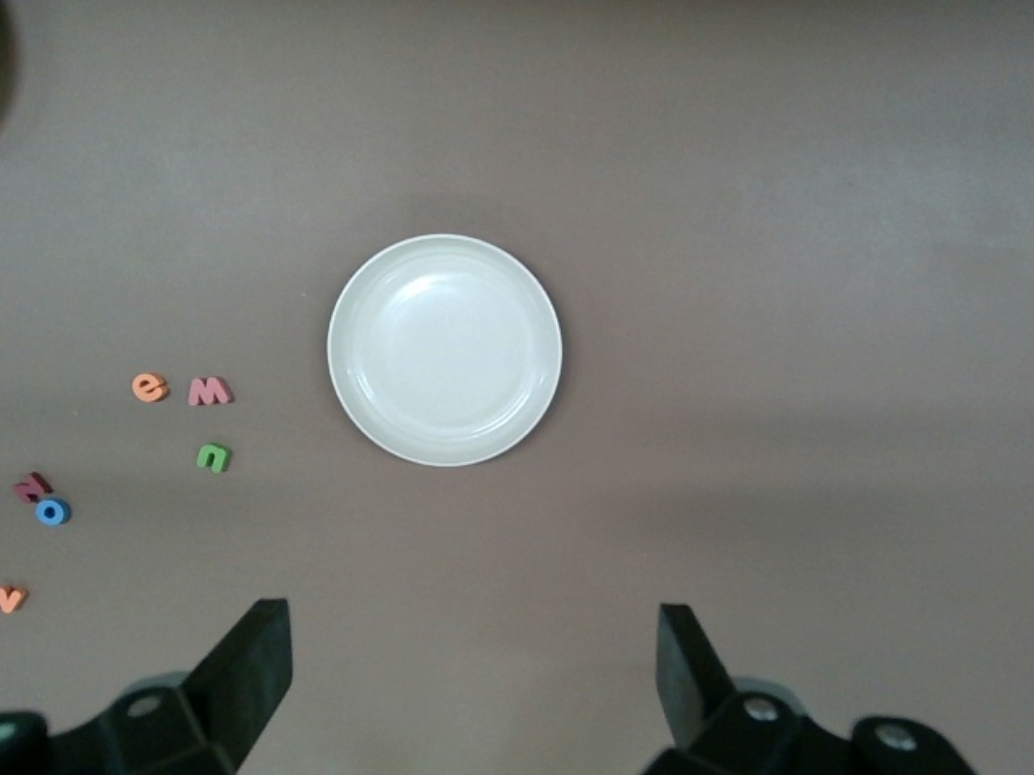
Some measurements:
**Question:** Before I do anything, I need to know how wide the beige plate at <445, 349> is. Round it.
**Answer:** 8 in

**Question:** Quick one: depth of the beige plate at <445, 349>? Round it.
**Answer:** 22 in

